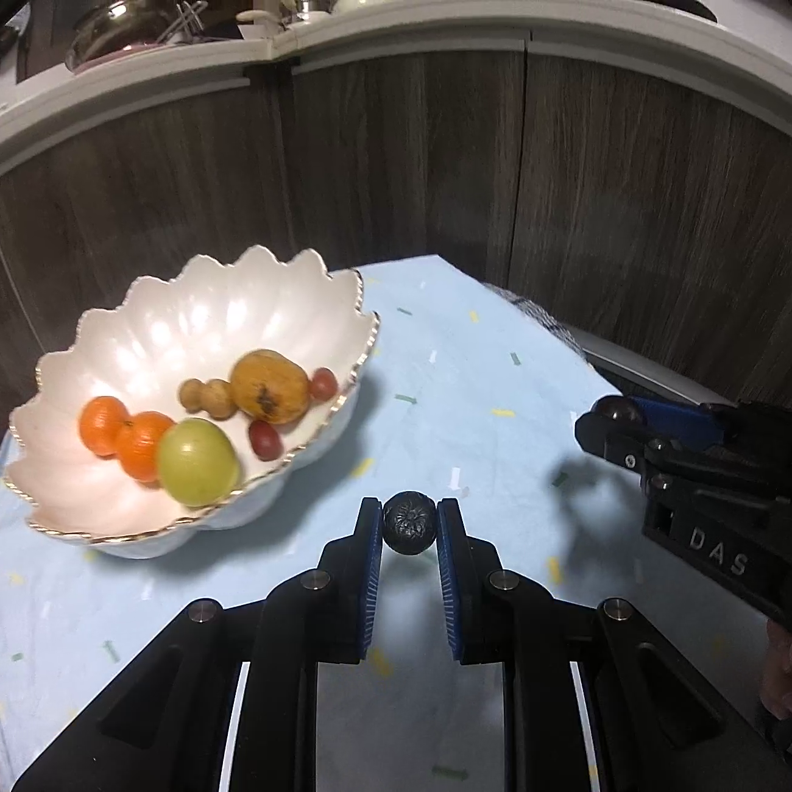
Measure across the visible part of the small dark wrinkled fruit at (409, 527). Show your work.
Actual size ≈ 2.1 cm
Edge pixels: (409, 491), (409, 554)
Size in the image = 554 - 491 = 63 px
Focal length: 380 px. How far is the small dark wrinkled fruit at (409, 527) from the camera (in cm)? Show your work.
Depth = focal length · actual size / size in the image = 380 · 2.1 / 63 = 12.7 cm
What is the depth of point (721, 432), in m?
0.122
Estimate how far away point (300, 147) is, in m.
0.442
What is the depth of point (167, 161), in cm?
32.6
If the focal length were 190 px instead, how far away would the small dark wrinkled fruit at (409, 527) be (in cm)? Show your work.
Depth = focal length · actual size / size in the image = 190 · 2.1 / 63 = 6.3 cm
